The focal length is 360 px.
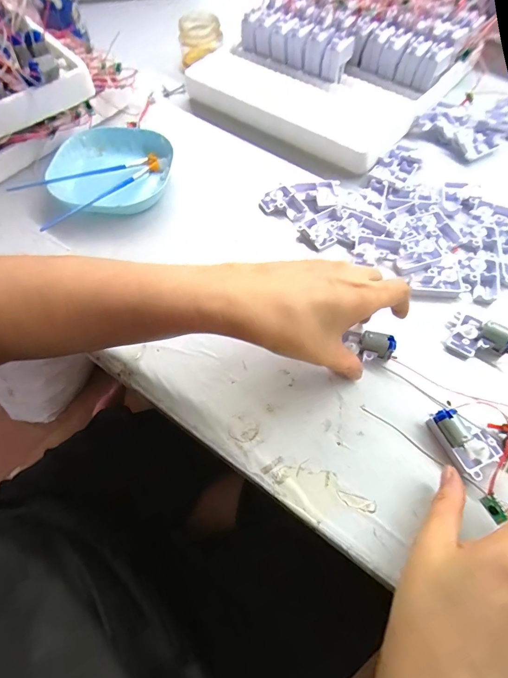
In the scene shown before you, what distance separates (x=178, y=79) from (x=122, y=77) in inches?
3.15

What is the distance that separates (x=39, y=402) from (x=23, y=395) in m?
0.044

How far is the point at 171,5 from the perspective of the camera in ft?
2.383

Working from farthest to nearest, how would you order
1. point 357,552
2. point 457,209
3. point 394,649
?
1. point 457,209
2. point 357,552
3. point 394,649

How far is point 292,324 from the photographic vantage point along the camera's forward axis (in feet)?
0.733

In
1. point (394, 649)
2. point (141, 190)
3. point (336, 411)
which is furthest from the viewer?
point (141, 190)

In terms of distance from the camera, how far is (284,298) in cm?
22.2

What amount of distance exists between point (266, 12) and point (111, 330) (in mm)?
520

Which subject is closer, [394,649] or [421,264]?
[394,649]

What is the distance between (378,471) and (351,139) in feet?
1.406

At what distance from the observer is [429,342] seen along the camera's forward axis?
32.2cm

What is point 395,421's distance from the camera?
0.289m

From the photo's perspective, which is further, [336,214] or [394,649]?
[336,214]

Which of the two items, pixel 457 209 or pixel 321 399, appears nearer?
pixel 321 399

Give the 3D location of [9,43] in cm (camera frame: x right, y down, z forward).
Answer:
(-26.2, -31.6, 39.9)

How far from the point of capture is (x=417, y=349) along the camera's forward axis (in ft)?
1.029

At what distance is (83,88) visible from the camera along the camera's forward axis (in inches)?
16.46

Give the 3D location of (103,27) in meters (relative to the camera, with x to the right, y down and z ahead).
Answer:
(-0.278, -0.575, 0.687)

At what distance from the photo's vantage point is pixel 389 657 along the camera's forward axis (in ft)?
0.621

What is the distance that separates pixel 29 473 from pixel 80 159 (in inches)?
15.38

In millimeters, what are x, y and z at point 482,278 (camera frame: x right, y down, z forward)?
(217, -56, 342)

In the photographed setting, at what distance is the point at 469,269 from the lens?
0.347 meters

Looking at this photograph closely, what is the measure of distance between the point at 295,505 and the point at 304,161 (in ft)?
1.279
